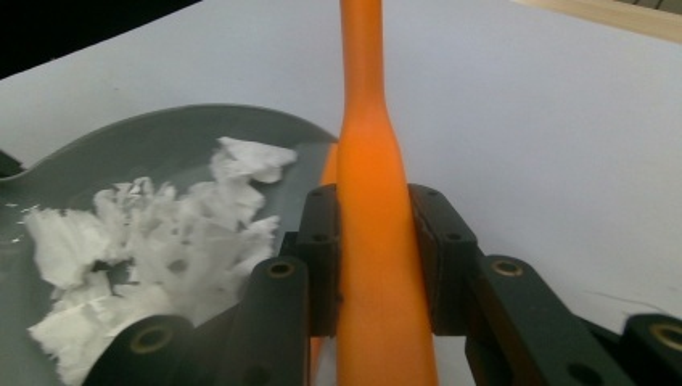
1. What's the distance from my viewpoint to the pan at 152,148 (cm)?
About 19.7 cm.
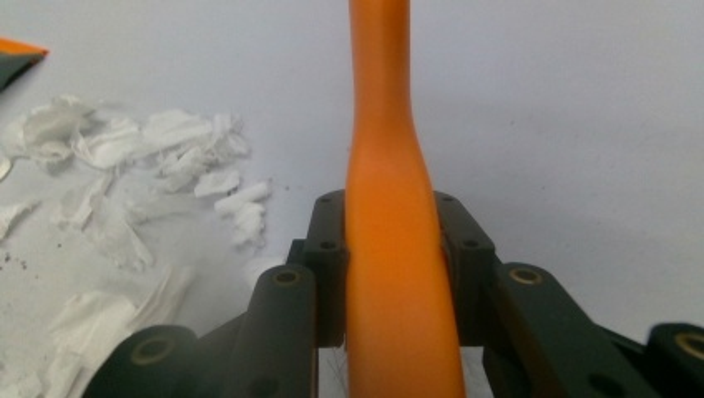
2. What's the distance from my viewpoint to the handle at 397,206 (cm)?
About 8.2 cm.
